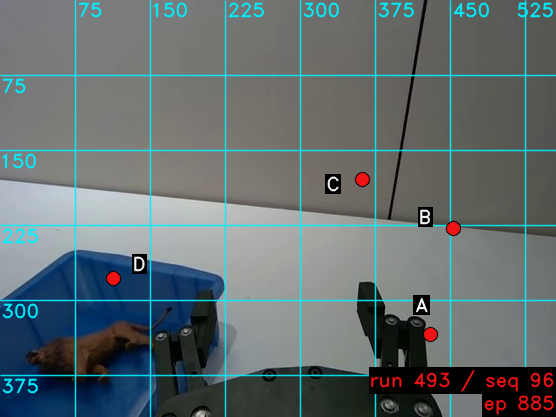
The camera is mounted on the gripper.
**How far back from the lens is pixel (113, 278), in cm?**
35.5 centimetres

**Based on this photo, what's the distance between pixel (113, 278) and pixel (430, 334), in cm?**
33.6 centimetres

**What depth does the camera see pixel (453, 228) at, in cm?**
52.5 centimetres

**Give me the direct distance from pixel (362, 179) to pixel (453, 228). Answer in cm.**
15.9 centimetres

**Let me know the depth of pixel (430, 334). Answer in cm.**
35.5 centimetres

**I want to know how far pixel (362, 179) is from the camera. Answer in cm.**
53.5 centimetres

